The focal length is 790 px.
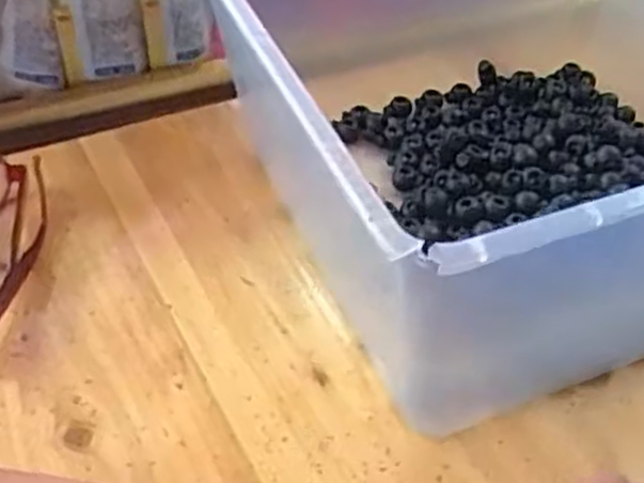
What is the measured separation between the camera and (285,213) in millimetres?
475

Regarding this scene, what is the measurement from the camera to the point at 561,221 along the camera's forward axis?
0.848ft

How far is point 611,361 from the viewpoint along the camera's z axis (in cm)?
37.2

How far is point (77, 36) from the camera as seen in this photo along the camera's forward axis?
22.11 inches

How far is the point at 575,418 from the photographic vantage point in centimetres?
36.8

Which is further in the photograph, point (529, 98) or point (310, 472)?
point (529, 98)

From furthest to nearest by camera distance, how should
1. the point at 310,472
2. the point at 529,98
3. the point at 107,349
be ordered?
the point at 529,98, the point at 107,349, the point at 310,472

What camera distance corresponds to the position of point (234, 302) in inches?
16.95

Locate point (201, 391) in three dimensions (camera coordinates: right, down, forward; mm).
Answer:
(-56, 72, 390)

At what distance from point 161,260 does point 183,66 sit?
18.8 centimetres

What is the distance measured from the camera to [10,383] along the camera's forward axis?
39.8cm

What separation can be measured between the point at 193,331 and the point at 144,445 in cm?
6.7

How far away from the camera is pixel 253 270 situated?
44.5cm

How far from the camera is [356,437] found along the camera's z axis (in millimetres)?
365

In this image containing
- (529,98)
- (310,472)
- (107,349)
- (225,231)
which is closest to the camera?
(310,472)

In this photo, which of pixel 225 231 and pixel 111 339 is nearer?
pixel 111 339

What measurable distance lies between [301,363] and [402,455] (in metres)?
0.073

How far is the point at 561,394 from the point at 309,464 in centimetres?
12.7

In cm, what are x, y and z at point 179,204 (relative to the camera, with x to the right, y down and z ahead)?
(-8.1, -2.0, 49.1)

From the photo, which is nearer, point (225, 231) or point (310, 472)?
point (310, 472)

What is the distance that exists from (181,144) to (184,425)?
22.2cm

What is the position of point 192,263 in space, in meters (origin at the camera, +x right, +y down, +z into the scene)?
(-0.068, 0.013, 0.452)

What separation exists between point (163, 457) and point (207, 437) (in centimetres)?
2.0
